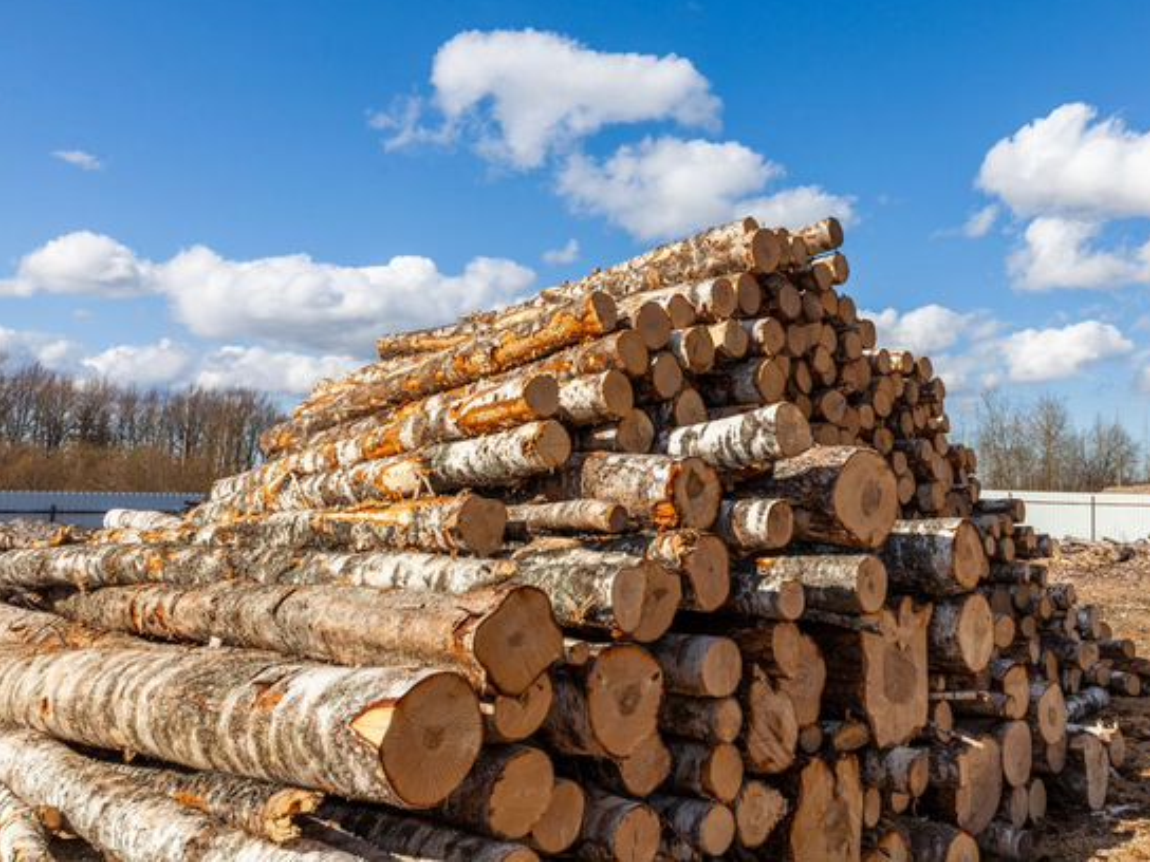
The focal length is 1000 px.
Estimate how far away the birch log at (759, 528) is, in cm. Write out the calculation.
Opposite edges: (716, 526), (794, 526)
Real size ≈ 39.6 cm
Size in the image = 794 − 716 = 78 px
Distance from the camera = focal length × real size ÷ size in the image = 1000 × 39.6 ÷ 78 = 507.7 cm
